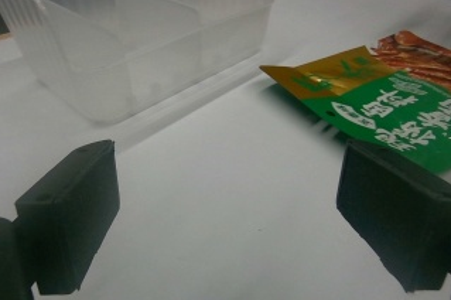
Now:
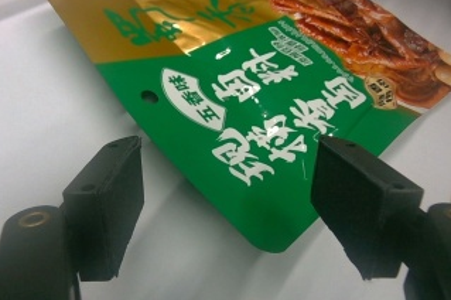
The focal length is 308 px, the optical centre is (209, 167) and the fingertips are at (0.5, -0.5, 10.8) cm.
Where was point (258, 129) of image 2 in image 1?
[397, 130]
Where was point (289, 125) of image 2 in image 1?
[419, 126]
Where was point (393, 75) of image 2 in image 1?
out of view
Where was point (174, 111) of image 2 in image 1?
[346, 120]
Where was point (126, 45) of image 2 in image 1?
[308, 91]
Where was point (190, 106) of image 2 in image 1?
[353, 118]
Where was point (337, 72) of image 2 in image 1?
[447, 97]
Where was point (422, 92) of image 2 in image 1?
out of view
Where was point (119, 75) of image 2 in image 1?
[311, 104]
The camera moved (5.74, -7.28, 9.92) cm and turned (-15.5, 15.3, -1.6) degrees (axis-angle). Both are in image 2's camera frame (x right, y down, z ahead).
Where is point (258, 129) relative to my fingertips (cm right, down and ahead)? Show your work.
In image 1: (397, 130)
Lens distortion: small
Corrected for the turn = (397, 130) rotated by (15.5, -15.3, 1.6) degrees = (308, 54)
Disparity in y = 54 - 129 = -75 px
Pixels from centre = 54 - 167 = -113 px
Depth = (focal length * move down - pixels from centre * move ahead) / disparity = (308 * (-7.28) - (-113) * 9.92) / (-75) = (-2242.24 - (-1120.96)) / (-75) = -1121.28 / (-75) = 15.0 cm
Right of the camera = (x - centre x) * depth / focal length = (258 - 209) * 15.0 / 308 = 2.4 cm
Down from the camera = (y - centre y) * depth / focal length = (129 - 167) * 15.0 / 308 = -1.9 cm
Offset = (right, down, depth) - fingertips = (2.4, -1.9, 15.0) - (0.5, -0.5, 10.8) = (1.9, -1.4, 4.2) cm
Between the fingers? no
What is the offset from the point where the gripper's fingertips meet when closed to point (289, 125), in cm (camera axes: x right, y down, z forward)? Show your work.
In image 1: (419, 126)
Lens distortion: small
Corrected for the turn = (419, 126) rotated by (15.5, -15.3, 1.6) degrees = (326, 52)
Disparity in y = 52 - 125 = -73 px
Pixels from centre = 52 - 167 = -115 px
Depth = (focal length * move down - pixels from centre * move ahead) / disparity = (308 * (-7.28) - (-115) * 9.92) / (-73) = (-2242.24 - (-1140.8)) / (-73) = -1101.44 / (-73) = 15.1 cm
Right of the camera = (x - centre x) * depth / focal length = (289 - 209) * 15.1 / 308 = 3.9 cm
Down from the camera = (y - centre y) * depth / focal length = (125 - 167) * 15.1 / 308 = -2.1 cm
Offset = (right, down, depth) - fingertips = (3.9, -2.1, 15.1) - (0.5, -0.5, 10.8) = (3.4, -1.6, 4.3) cm
Between the fingers? no
